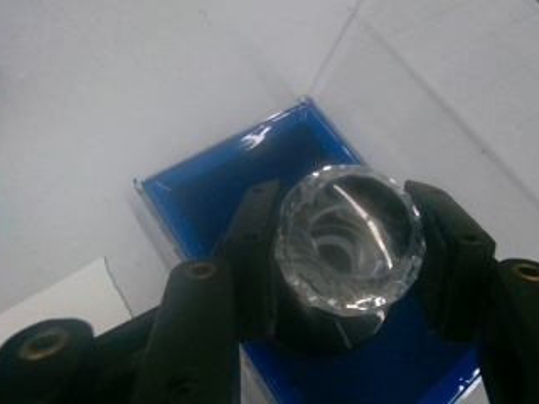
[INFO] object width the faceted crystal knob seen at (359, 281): 3.5 cm.
